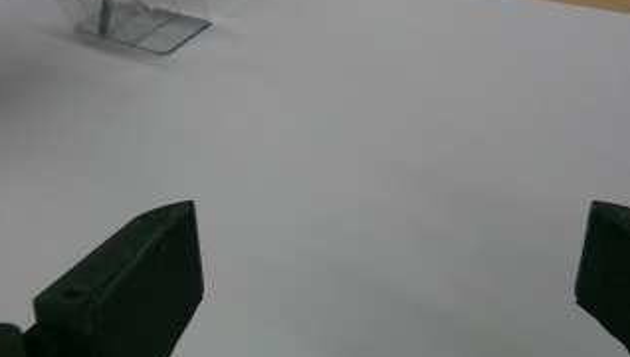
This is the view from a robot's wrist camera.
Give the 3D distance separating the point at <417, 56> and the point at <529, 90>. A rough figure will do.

0.08 metres

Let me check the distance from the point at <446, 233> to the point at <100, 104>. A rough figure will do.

0.26 metres

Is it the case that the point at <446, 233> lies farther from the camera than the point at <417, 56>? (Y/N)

N

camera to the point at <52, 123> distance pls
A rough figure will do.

0.32 metres

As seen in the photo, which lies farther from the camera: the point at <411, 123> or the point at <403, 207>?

the point at <411, 123>

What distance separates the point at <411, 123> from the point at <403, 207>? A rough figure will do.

0.07 metres

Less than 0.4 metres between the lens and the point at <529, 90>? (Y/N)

Y

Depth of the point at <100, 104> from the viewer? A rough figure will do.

0.32 metres

